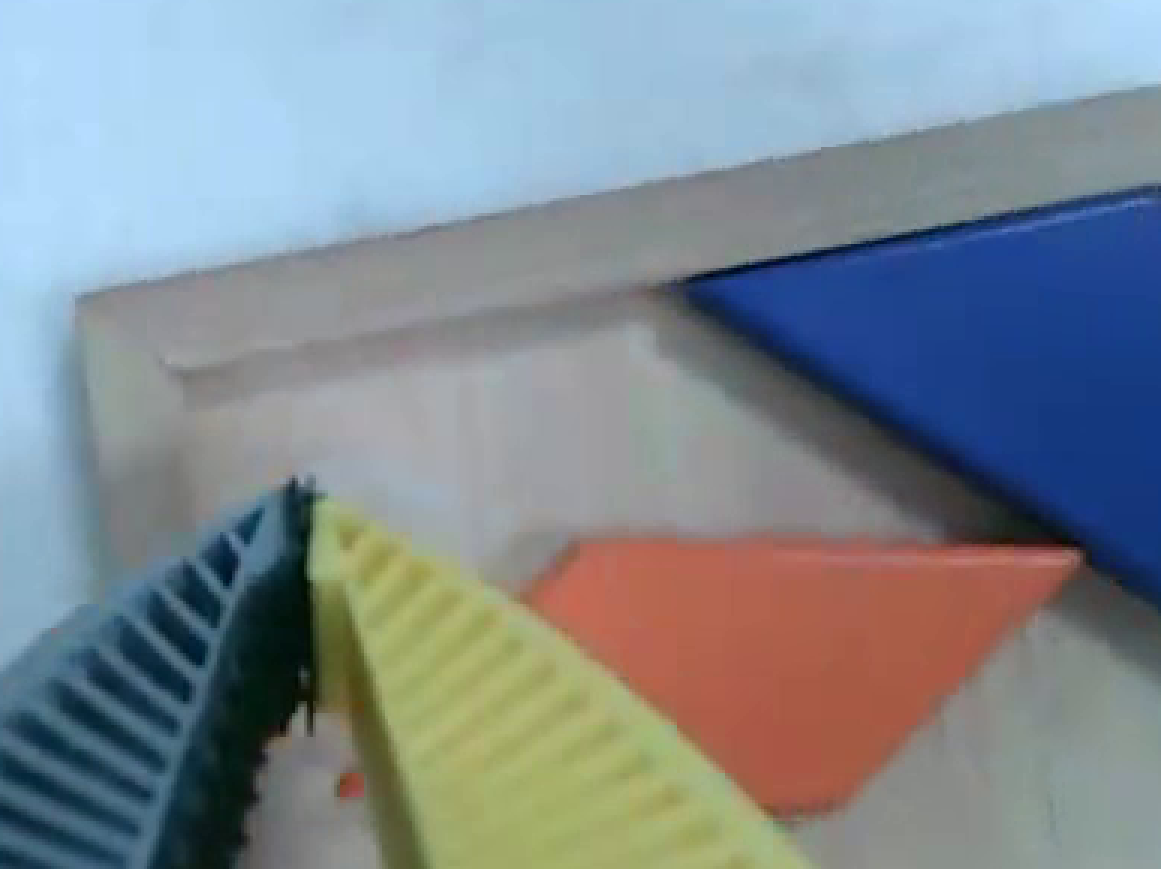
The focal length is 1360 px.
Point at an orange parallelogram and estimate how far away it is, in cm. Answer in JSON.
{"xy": [813, 647], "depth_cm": 13.3}
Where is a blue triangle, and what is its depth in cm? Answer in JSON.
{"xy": [1033, 359], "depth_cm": 13.3}
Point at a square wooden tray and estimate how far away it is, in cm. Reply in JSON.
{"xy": [627, 218], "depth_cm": 13.9}
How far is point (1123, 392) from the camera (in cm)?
13.2
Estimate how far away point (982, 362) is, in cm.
13.4
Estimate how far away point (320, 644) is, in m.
0.113
